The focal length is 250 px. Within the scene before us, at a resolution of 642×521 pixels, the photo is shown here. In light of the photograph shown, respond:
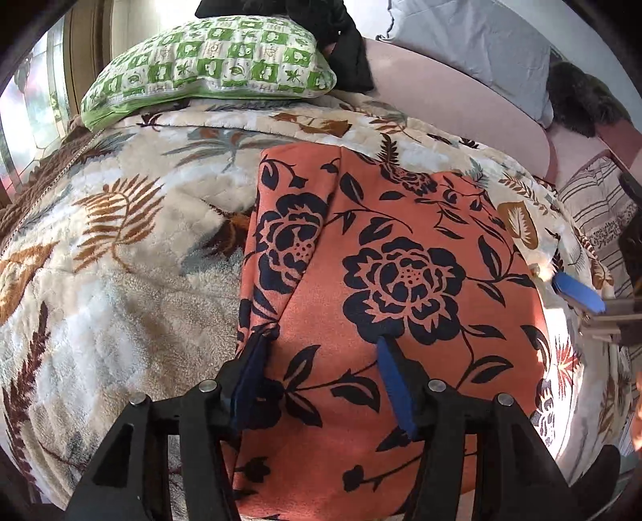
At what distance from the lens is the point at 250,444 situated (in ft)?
0.28

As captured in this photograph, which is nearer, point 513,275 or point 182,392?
point 182,392

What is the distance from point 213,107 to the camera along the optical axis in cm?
33.1

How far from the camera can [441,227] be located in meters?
0.16

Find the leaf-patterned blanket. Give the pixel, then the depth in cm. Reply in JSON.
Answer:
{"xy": [120, 281], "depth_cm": 12.8}

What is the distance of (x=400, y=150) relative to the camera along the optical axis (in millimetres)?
349

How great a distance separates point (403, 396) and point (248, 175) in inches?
9.72

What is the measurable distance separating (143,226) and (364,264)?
19.2cm

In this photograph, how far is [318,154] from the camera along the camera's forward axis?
0.564 ft

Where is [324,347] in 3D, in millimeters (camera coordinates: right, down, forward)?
(2, 33, 111)

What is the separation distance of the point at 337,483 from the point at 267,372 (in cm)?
6.1

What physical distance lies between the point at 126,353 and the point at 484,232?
0.27m

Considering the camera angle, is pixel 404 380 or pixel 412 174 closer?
pixel 404 380

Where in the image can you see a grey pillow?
(474, 44)

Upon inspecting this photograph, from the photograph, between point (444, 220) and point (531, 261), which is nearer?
point (444, 220)

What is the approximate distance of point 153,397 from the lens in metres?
0.10

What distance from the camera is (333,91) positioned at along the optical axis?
16.23 inches

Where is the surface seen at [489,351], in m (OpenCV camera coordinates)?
(0.097, 0.044, 0.112)

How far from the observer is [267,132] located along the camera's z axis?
302 millimetres

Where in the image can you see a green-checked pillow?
[209, 68]
